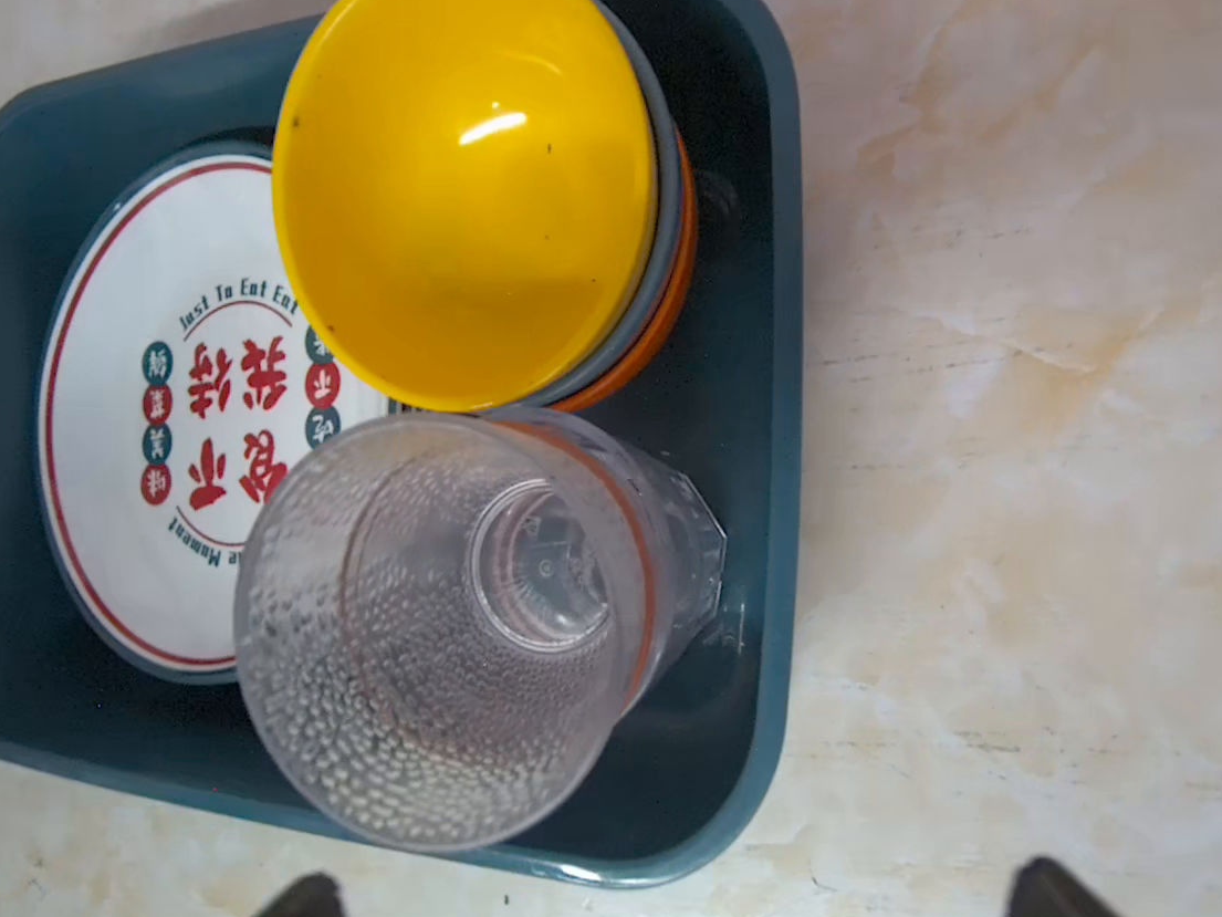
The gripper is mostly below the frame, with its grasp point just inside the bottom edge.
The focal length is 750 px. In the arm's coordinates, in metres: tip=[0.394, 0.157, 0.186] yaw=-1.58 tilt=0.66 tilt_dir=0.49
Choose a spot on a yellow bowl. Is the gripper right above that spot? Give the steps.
Yellow bowl: at (465, 134)
Where the gripper would land: (841, 688)
Offset right in the image ≈ -0.100 m
Offset up in the image ≈ 0.163 m
Image right, in the arm's axes = (cos(yaw), sin(yaw)) = (cos(-1.58), sin(-1.58)) = (-0.009, -1.000)
Image up, in the arm's axes = (-sin(yaw), cos(yaw)) = (1.000, -0.009)
Move = offset right × image right + offset up × image up = -0.100 × (-0.009, -1.000) + 0.163 × (1.000, -0.009) = (0.164, 0.099) m
Goal = tip + move = (0.394, 0.157) + (0.164, 0.099) = (0.558, 0.256) m
Distance to move = √(0.164² + 0.099²) = 0.192 m
Lined up (within 0.02 m)? 0.192 ≥ 0.02, so no
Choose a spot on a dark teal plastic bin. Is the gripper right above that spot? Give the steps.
Dark teal plastic bin: at (44, 696)
Where the gripper would land: (841, 688)
Offset right in the image ≈ -0.325 m
Offset up in the image ≈ -0.012 m
Image right, in the arm's axes = (cos(yaw), sin(yaw)) = (cos(-1.58), sin(-1.58)) = (-0.009, -1.000)
Image up, in the arm's axes = (-sin(yaw), cos(yaw)) = (1.000, -0.009)
Move = offset right × image right + offset up × image up = -0.325 × (-0.009, -1.000) + (-0.012) × (1.000, -0.009) = (-0.009, 0.325) m
Goal = tip + move = (0.394, 0.157) + (-0.009, 0.325) = (0.385, 0.482) m
Distance to move = √((-0.009)² + 0.325²) = 0.325 m
Lined up (within 0.02 m)? 0.325 ≥ 0.02, so no
